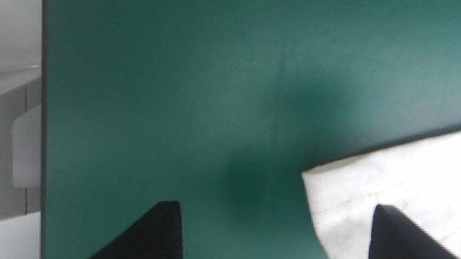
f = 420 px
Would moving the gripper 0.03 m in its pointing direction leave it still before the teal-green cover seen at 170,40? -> Yes.
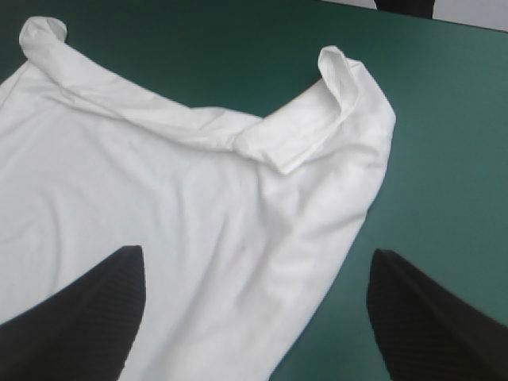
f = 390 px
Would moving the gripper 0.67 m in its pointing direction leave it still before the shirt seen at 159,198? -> No.
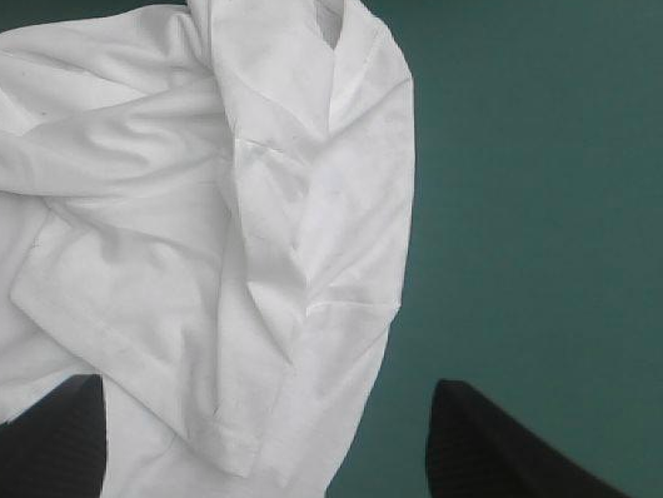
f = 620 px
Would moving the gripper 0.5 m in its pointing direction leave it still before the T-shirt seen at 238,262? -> No.
